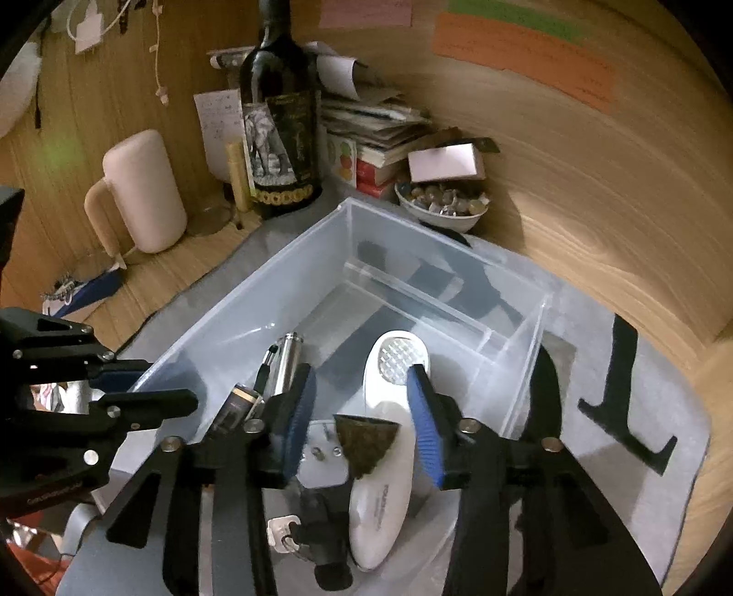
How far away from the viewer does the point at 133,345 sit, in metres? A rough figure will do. Looks like 0.21m.
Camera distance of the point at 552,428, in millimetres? Maybe 167mm.
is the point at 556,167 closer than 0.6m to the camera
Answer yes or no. Yes
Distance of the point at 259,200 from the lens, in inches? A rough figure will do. Approximately 11in.
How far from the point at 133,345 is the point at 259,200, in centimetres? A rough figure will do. Estimated: 20cm.
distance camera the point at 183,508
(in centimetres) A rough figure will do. 5cm from the camera.
